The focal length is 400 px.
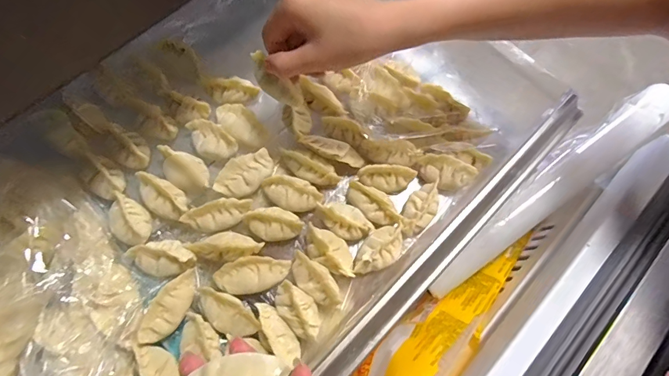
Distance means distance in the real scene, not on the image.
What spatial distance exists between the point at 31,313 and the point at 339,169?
0.281 metres

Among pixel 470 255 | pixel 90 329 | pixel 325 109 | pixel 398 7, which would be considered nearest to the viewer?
pixel 398 7

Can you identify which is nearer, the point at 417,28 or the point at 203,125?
the point at 417,28

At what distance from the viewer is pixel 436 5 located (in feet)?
0.917

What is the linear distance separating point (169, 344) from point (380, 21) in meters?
0.309

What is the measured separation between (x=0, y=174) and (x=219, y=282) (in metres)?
0.197

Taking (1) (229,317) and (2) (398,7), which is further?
(1) (229,317)

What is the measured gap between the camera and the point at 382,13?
0.283m

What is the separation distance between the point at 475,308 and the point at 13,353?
0.370 m

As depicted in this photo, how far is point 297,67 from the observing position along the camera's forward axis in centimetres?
30.9

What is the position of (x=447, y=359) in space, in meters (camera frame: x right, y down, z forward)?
(0.092, 0.139, 0.323)

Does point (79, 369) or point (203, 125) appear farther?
point (203, 125)

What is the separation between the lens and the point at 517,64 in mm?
361

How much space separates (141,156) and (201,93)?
92mm

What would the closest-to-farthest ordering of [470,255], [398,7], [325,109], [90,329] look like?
[398,7] → [90,329] → [470,255] → [325,109]

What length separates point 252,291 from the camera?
0.346m

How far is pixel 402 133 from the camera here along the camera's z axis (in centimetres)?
39.4

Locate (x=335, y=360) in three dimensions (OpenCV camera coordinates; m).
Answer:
(0.001, 0.119, 0.275)

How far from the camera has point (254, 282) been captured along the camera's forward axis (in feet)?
1.130

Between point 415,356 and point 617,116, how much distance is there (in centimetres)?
28.8

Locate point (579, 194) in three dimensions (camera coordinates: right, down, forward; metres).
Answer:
(0.250, 0.007, 0.405)

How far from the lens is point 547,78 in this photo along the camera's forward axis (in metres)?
0.357

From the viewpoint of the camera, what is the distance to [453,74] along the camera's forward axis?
1.299 ft
